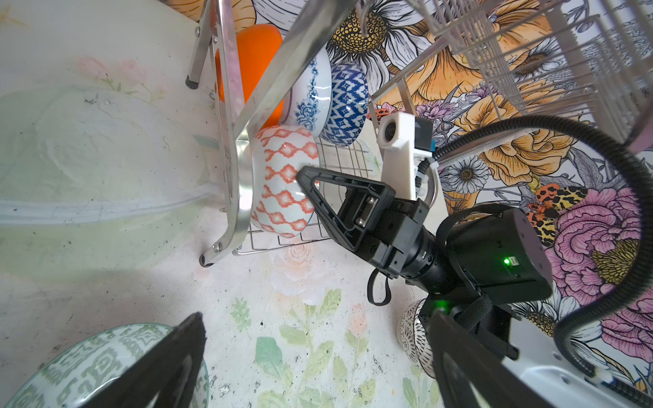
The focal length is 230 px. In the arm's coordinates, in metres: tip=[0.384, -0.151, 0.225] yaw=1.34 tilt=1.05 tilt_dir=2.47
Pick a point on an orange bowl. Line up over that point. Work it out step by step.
Orange bowl: at (259, 40)
Where the gripper would land: (198, 317)
Error right in the picture: about -0.021 m (measured in the arm's xy plane; from this camera angle, the point appears right of the landing spot)
Error up in the picture: about 0.235 m
Picture right, in the arm's axes = (cos(yaw), sin(yaw)) = (cos(1.34), sin(1.34)) = (0.229, 0.973)
Picture up, in the arm's axes = (-sin(yaw), cos(yaw)) = (-0.973, 0.229)
Move = error right * picture right + error up * picture up = -0.021 * (0.229, 0.973) + 0.235 * (-0.973, 0.229) = (-0.233, 0.033) m
Goal = tip + move = (0.384, -0.151) + (-0.233, 0.033) = (0.151, -0.118) m
Distance to move = sqrt((-0.233)^2 + 0.033^2) = 0.235 m
Lined up before moving (within 0.02 m)? 0.235 >= 0.02, so no
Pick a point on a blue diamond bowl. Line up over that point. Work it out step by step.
Blue diamond bowl: at (350, 97)
Where the gripper would land: (198, 317)
Error right in the picture: about 0.106 m
Error up in the picture: about 0.245 m
Picture right, in the arm's axes = (cos(yaw), sin(yaw)) = (cos(1.34), sin(1.34)) = (0.229, 0.973)
Picture up, in the arm's axes = (-sin(yaw), cos(yaw)) = (-0.973, 0.229)
Move = error right * picture right + error up * picture up = 0.106 * (0.229, 0.973) + 0.245 * (-0.973, 0.229) = (-0.214, 0.159) m
Goal = tip + move = (0.384, -0.151) + (-0.214, 0.159) = (0.170, 0.008) m
Distance to move = sqrt((-0.214)^2 + 0.159^2) = 0.267 m
Lined up before moving (within 0.02 m)? 0.267 >= 0.02, so no
